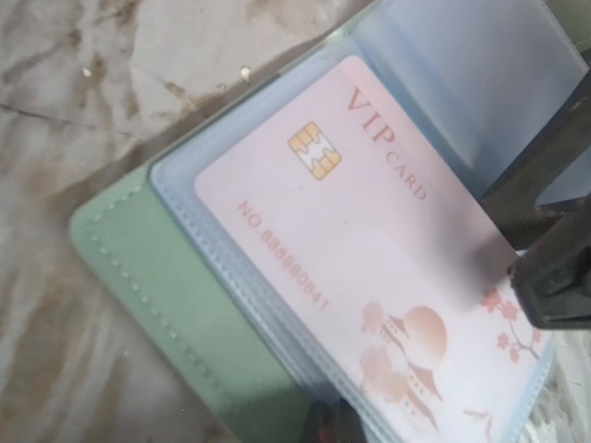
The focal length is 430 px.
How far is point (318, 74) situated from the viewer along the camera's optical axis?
10.7cm

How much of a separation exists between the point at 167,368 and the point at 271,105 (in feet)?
0.191

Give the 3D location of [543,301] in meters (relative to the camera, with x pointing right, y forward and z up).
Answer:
(0.053, 0.090, -0.016)

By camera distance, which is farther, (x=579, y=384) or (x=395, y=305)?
(x=579, y=384)

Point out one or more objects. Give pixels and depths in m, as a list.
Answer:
- pink card [357,258]: 0.100 m
- open mint card holder [156,258]: 0.093 m

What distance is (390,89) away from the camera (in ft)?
0.373

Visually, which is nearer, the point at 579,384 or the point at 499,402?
the point at 499,402

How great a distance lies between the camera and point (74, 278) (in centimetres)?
9.4

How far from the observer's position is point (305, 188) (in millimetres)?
100

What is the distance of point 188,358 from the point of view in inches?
3.70

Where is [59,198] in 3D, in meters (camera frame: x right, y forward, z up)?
(-0.049, 0.095, 0.005)

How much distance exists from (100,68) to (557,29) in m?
0.139

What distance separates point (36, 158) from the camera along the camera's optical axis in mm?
95

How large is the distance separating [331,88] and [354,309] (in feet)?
0.163

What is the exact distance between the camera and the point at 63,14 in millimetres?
101

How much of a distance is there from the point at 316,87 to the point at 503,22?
0.072 metres

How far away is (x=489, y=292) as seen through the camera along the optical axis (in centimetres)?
10.9
